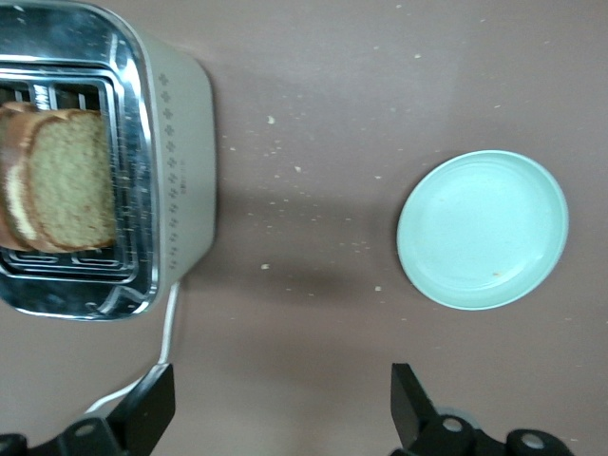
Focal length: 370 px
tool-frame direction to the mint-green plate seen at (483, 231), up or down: up
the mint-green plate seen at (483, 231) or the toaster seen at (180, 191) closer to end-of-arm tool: the toaster
